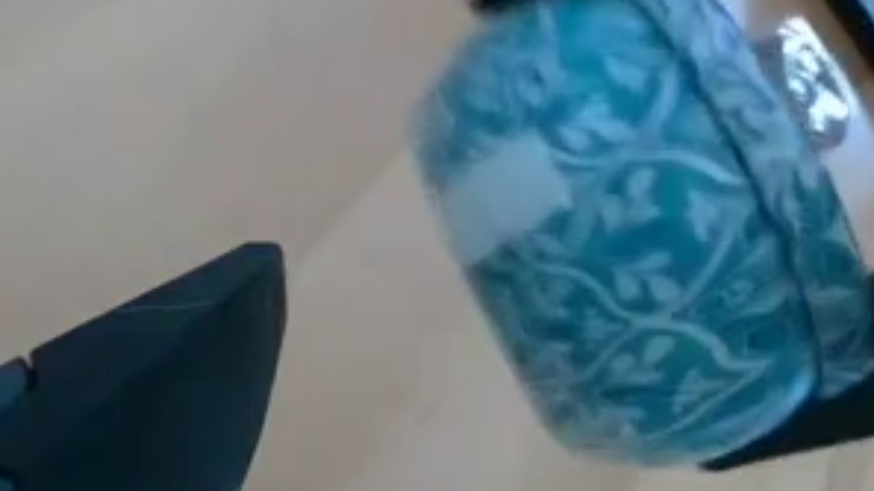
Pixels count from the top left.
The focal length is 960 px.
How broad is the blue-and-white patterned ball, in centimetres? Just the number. 3.9
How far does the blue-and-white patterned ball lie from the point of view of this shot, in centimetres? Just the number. 9.7
